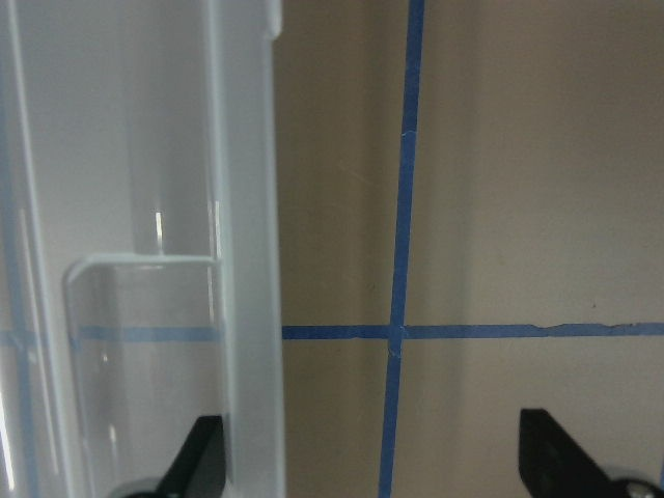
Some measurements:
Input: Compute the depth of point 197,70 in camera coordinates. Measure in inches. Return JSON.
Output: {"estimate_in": 11.3}
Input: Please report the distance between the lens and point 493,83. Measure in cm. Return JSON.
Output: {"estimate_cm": 31.3}
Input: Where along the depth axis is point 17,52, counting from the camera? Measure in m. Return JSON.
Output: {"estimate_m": 0.272}
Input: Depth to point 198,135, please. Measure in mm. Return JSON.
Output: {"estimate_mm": 295}
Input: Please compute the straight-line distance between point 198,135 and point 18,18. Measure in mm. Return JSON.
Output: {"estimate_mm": 116}
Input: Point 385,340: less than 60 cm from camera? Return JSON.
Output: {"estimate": true}
